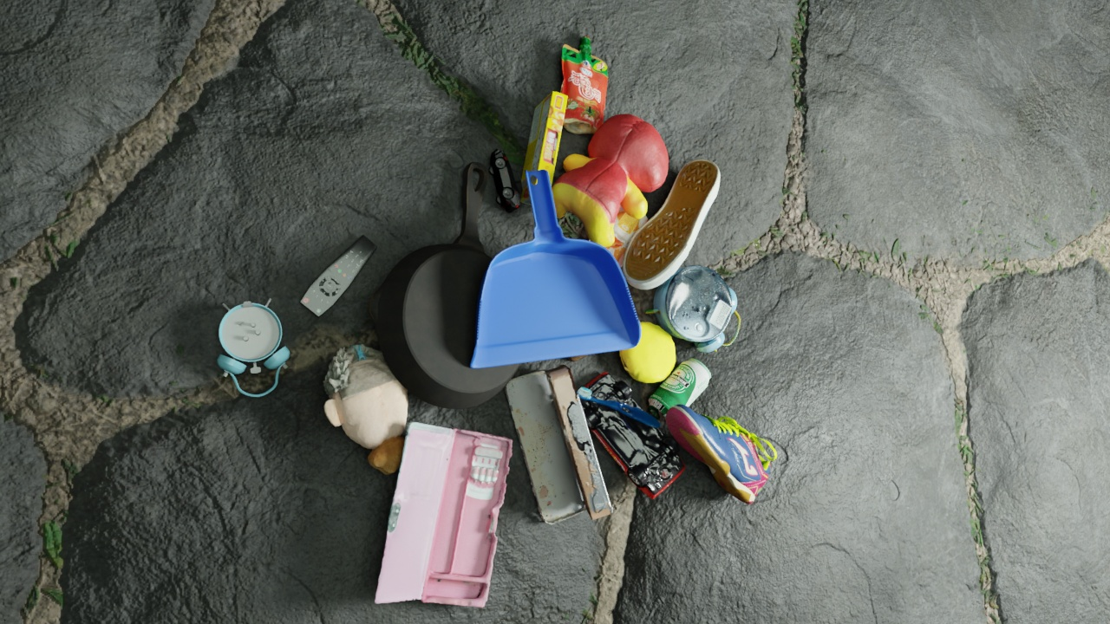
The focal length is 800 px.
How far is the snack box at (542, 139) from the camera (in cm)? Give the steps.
Edges: (546, 95), (527, 199)
True span ≈ 15.3 cm
Span in pixels = √((546 − 527)² + (199 − 95)²) = 106 px
Depth = focal length × true span ÷ span in pixels = 800 × 15.3 ÷ 106 = 115.5 cm
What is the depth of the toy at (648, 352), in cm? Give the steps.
Edges: (666, 332), (633, 379)
True span ≈ 8.7 cm
Span in pixels = √((666 − 633)² + (379 − 332)²) = 57 px
Depth = focal length × true span ÷ span in pixels = 800 × 8.7 ÷ 57 = 122.1 cm
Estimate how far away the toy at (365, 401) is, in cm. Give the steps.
Edges: (327, 369), (402, 448)
True span ≈ 14.3 cm
Span in pixels = √((402 − 327)² + (448 − 369)²) = 109 px
Depth = focal length × true span ÷ span in pixels = 800 × 14.3 ÷ 109 = 105.0 cm
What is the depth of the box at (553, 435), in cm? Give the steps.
Edges: (549, 369), (595, 520)
True span ≈ 22.0 cm
Span in pixels = √((595 − 549)² + (520 − 369)²) = 158 px
Depth = focal length × true span ÷ span in pixels = 800 × 22.0 ÷ 158 = 111.4 cm
